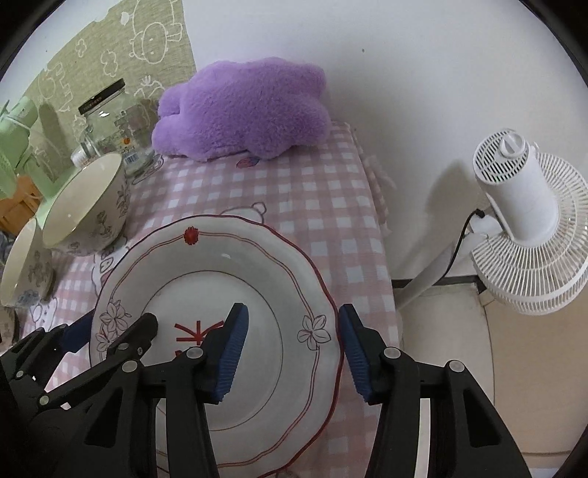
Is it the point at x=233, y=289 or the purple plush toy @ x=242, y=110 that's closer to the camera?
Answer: The point at x=233, y=289.
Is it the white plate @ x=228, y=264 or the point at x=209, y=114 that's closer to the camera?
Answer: The white plate @ x=228, y=264.
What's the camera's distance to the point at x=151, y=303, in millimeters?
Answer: 131 millimeters.
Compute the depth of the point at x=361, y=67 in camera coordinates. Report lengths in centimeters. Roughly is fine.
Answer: 22 centimeters.
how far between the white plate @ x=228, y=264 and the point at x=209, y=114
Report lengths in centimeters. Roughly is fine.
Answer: 18 centimeters.
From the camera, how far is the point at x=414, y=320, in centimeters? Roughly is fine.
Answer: 82 centimeters.
